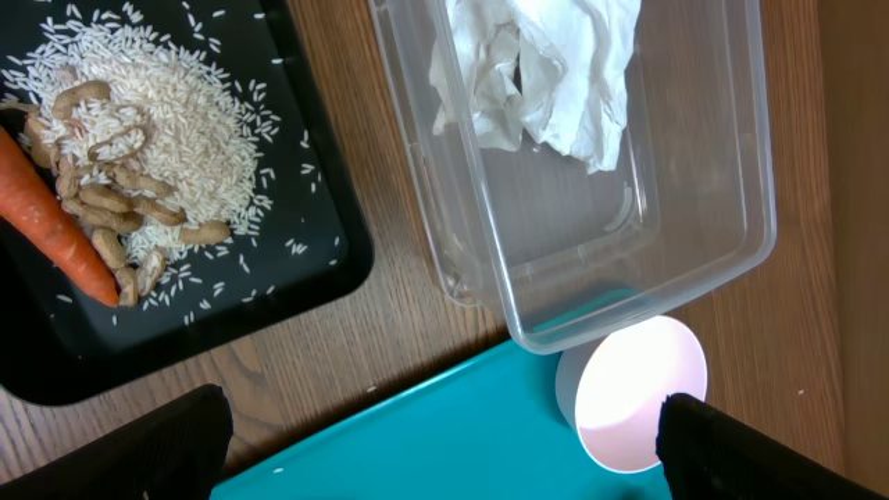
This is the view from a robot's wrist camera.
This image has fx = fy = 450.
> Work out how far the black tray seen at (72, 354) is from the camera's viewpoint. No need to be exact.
Around 248 mm.
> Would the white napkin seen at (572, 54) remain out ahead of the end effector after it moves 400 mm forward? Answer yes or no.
No.
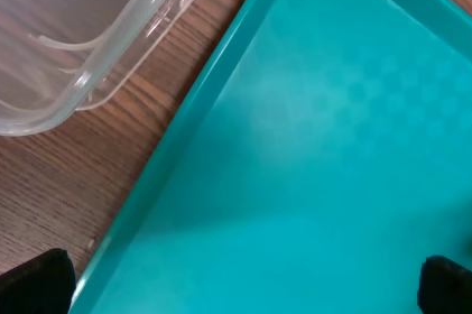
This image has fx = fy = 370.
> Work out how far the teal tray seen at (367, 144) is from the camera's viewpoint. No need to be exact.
Around 237 mm.
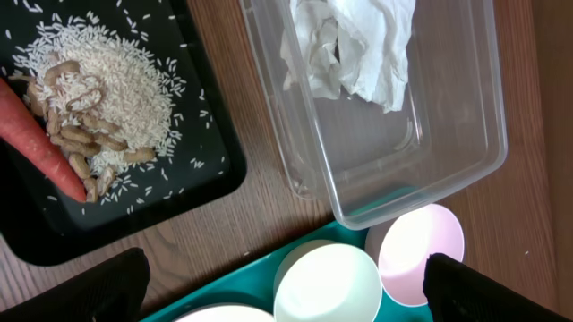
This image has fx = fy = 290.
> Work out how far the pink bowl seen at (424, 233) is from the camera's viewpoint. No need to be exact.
Around 367 mm.
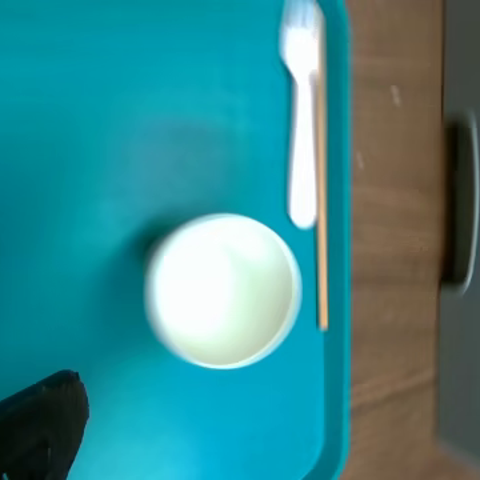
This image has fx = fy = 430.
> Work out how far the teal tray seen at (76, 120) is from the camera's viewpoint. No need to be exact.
Around 254 mm.
